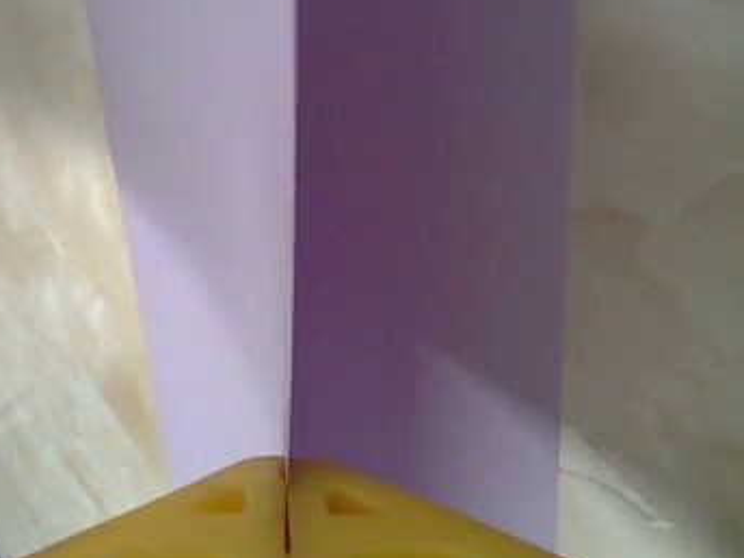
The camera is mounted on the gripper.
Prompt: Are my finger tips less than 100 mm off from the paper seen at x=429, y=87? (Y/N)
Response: Y

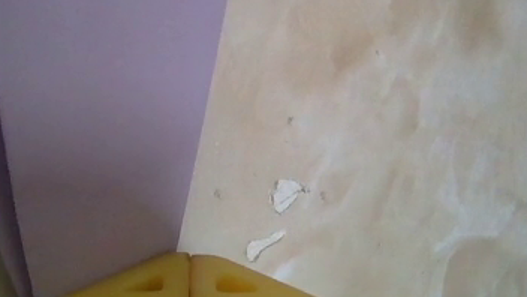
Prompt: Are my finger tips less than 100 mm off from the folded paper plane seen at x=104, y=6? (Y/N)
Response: Y

